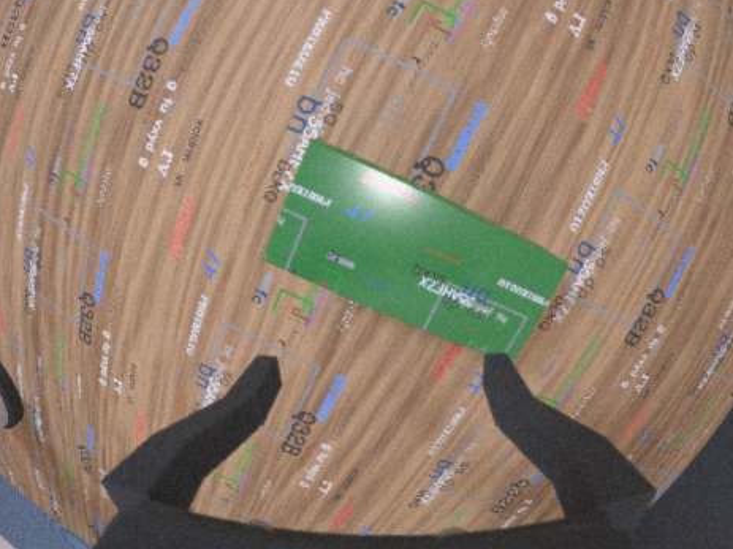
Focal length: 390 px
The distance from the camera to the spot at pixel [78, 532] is 349 mm.
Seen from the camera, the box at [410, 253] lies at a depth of 163 mm.
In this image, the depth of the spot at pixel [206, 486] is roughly 278 mm.
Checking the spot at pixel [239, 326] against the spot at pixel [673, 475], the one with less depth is the spot at pixel [239, 326].
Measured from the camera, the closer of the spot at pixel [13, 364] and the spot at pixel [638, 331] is the spot at pixel [638, 331].
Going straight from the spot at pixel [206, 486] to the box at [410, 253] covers 272 mm.
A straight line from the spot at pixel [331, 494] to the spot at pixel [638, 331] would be 256 mm long.
